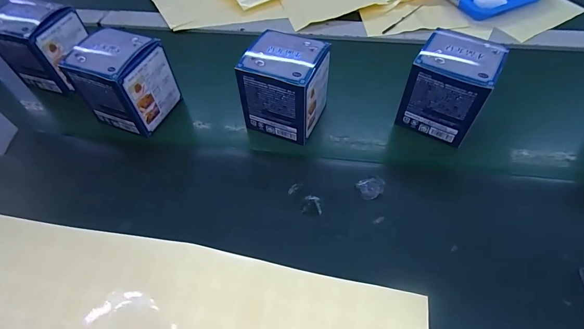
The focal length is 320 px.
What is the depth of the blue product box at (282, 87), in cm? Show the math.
Edge pixels: (282, 32), (282, 138)
Actual size ≈ 12.7 cm
Apparent size = 138 − 32 = 106 px
Distance = focal length × actual size ÷ apparent size = 320 × 12.7 ÷ 106 = 38.3 cm
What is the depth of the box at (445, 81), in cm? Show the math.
Edge pixels: (470, 35), (429, 137)
Actual size ≈ 12.7 cm
Apparent size = √((470 − 429)² + (137 − 35)²) = 110 px
Distance = focal length × actual size ÷ apparent size = 320 × 12.7 ÷ 110 = 36.9 cm
